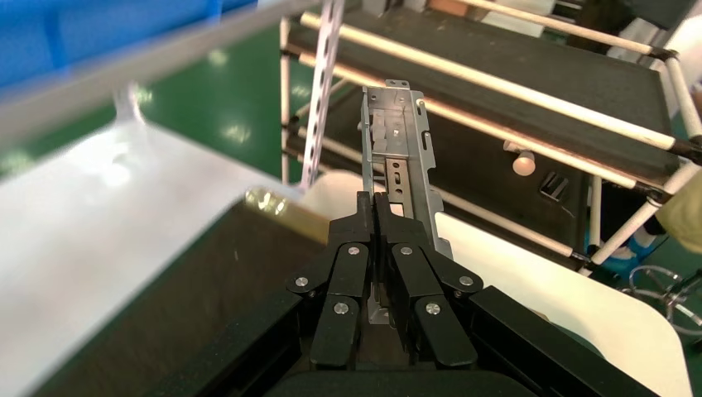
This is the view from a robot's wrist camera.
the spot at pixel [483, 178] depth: 1351 mm.
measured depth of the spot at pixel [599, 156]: 848 mm.
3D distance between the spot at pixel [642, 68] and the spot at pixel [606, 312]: 1116 mm.
